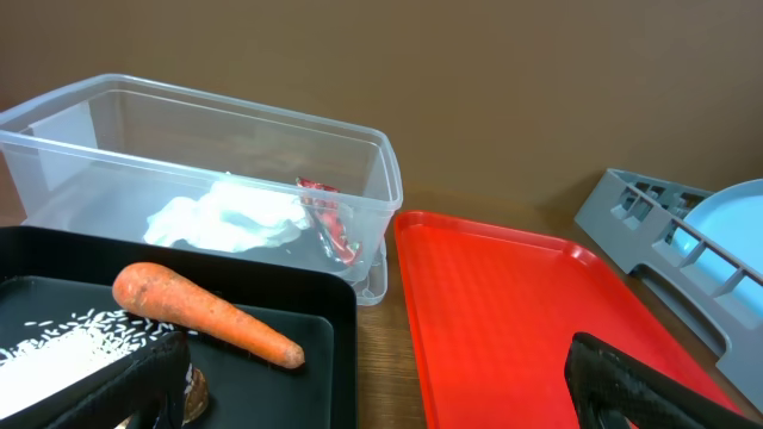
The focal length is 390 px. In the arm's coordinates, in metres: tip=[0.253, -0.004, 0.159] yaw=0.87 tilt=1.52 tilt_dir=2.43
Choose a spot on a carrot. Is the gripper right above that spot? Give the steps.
Carrot: at (204, 312)
Spot straight below the gripper: below the picture
Gap right in the picture ≈ -0.091 m
Gap up in the picture ≈ 0.135 m
Picture right, in the arm's axes = (cos(yaw), sin(yaw)) = (cos(0.87), sin(0.87)) = (0.645, 0.764)
Picture up, in the arm's axes = (-sin(yaw), cos(yaw)) = (-0.764, 0.645)
Move = gap right × picture right + gap up × picture up = -0.091 × (0.645, 0.764) + 0.135 × (-0.764, 0.645) = (-0.162, 0.018) m
New position = tip + move = (0.253, -0.004) + (-0.162, 0.018) = (0.091, 0.014) m
Length of the move = √((-0.162)² + 0.018²) = 0.163 m
Lined up (within 0.02 m)? 0.163 ≥ 0.02, so no
